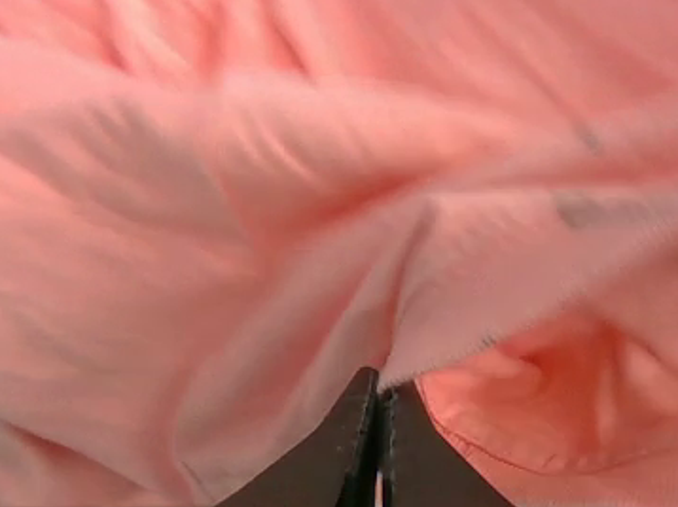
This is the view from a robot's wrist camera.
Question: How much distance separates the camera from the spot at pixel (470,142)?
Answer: Maybe 217 mm.

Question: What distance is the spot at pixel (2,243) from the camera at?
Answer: Approximately 225 mm.

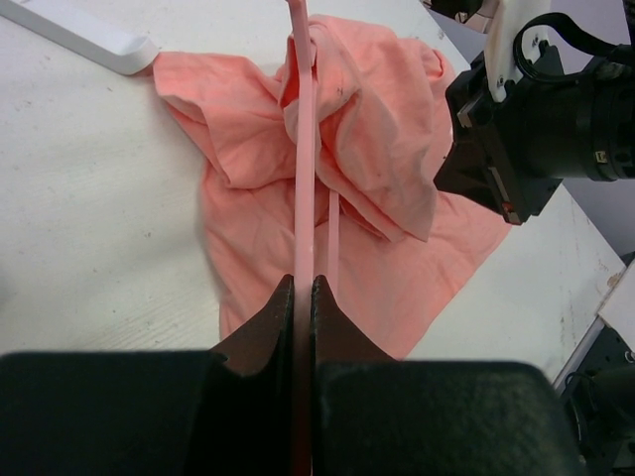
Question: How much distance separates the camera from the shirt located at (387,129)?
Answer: Maybe 286 mm.

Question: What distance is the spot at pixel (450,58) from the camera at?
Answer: Approximately 596 mm.

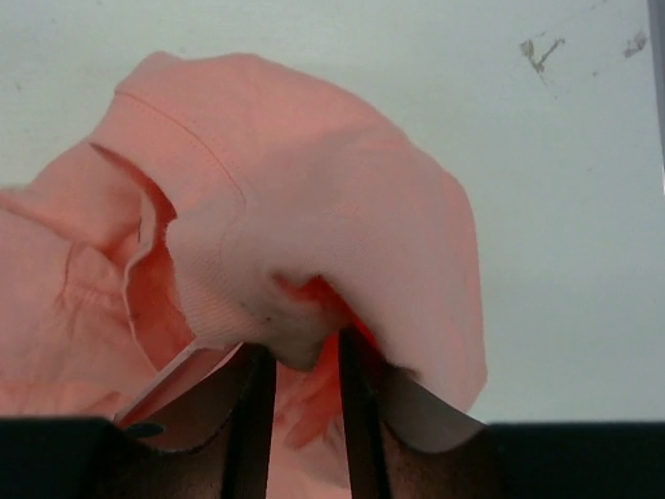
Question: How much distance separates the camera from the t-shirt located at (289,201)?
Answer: Maybe 133 mm.

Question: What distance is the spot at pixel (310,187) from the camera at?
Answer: Approximately 135 mm.

